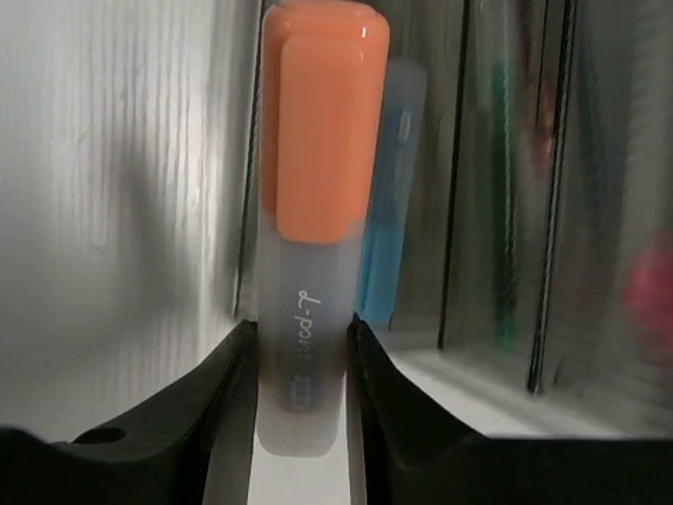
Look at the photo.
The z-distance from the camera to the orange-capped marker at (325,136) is 4 inches.
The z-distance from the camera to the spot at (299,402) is 6 inches.
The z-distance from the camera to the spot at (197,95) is 9 inches.
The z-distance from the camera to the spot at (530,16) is 7 inches.
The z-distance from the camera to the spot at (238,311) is 10 inches.
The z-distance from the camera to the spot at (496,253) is 8 inches.
